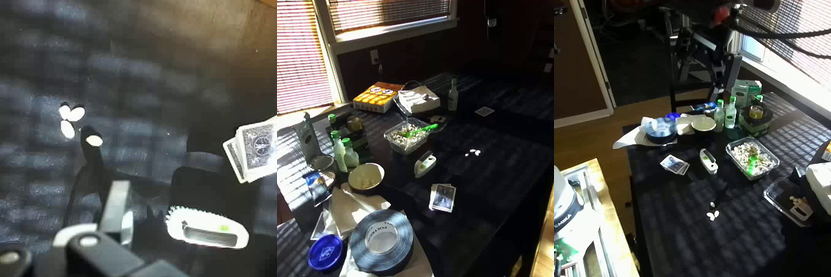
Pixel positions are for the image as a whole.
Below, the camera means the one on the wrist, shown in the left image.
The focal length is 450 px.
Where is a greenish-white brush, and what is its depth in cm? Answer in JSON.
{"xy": [206, 227], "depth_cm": 56.8}
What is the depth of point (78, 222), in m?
0.583
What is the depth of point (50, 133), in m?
0.561
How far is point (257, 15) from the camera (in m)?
0.586
